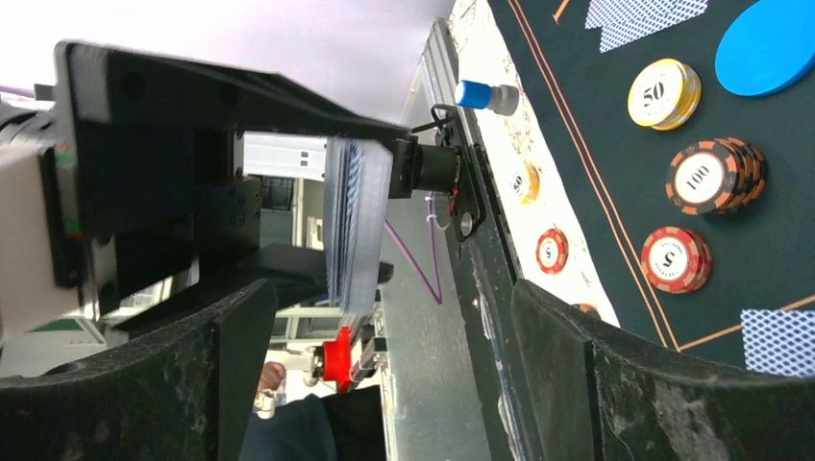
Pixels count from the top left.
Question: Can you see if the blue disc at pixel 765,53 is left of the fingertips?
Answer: No

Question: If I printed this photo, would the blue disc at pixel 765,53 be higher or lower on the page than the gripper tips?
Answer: The blue disc at pixel 765,53 is higher in the photo.

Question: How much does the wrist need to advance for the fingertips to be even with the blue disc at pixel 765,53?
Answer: 0.126 m in the pointing direction.

